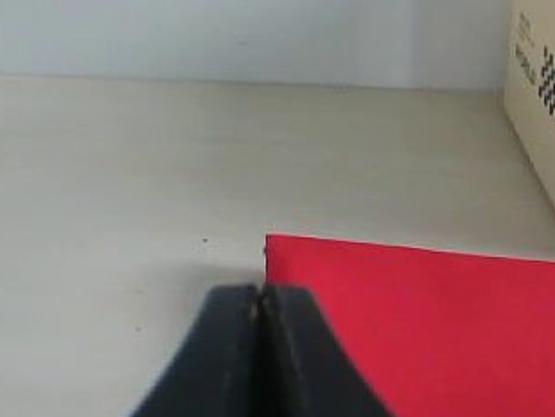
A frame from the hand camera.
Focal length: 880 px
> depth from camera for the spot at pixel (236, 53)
Close to 68.1 centimetres.
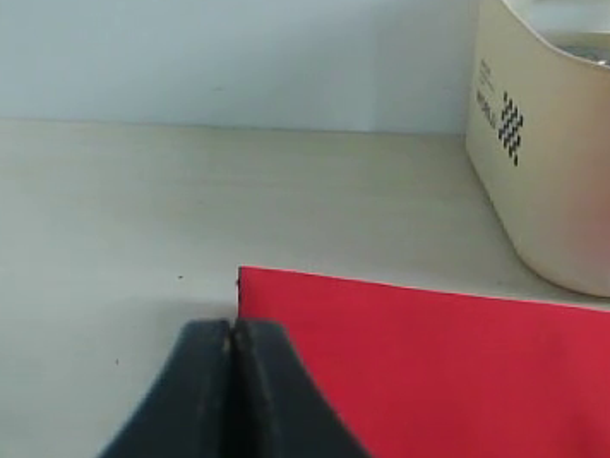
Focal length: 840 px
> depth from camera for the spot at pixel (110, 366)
Close to 43.1 centimetres.
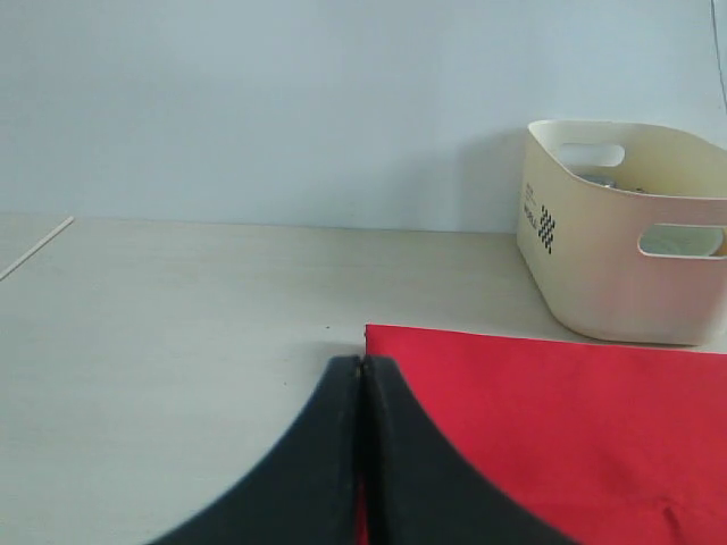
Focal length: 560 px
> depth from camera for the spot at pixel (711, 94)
Close to 61.5 centimetres.
